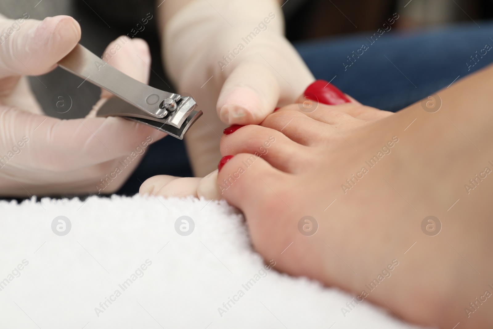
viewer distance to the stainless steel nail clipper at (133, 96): 173 mm
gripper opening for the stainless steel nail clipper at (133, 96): 14 mm
